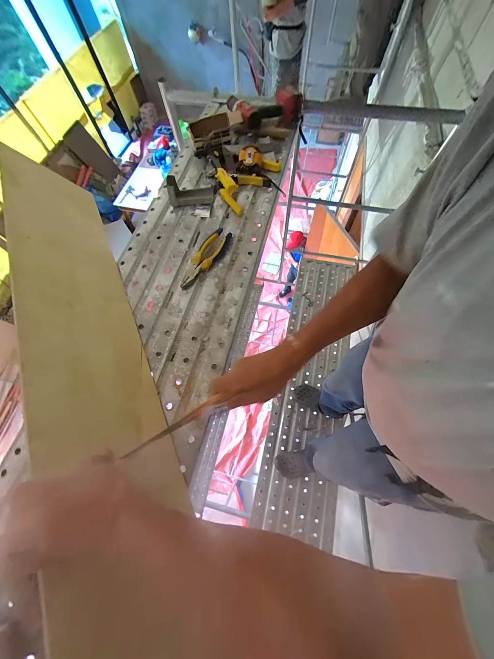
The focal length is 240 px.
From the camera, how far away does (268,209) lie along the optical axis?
2.324 ft

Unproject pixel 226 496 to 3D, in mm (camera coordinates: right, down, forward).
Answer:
(-184, 1493, 2129)

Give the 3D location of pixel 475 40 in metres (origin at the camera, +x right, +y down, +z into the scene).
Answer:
(0.993, -1.259, 1.034)

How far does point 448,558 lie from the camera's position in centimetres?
79.8

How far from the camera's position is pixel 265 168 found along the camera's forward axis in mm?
760

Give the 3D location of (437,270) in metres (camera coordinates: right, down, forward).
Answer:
(0.179, -0.055, 0.223)

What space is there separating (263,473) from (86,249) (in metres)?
1.157

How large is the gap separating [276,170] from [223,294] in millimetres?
483

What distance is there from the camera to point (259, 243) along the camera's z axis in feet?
2.167

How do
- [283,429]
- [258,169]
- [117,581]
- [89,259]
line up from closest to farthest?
[117,581] → [89,259] → [258,169] → [283,429]

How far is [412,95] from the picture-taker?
4.953 feet

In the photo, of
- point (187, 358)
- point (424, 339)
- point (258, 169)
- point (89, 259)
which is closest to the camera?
point (424, 339)

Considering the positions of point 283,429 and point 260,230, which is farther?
point 283,429

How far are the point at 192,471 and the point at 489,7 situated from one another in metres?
2.080

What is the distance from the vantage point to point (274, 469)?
1.115 m

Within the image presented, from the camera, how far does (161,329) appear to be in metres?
0.572

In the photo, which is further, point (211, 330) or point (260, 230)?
point (260, 230)

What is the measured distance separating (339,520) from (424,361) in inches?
67.41

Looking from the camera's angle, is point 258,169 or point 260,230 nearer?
point 260,230

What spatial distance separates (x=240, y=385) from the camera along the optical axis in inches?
14.65

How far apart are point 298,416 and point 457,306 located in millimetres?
1146

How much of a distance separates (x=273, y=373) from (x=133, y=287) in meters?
0.446

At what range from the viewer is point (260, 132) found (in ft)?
2.681
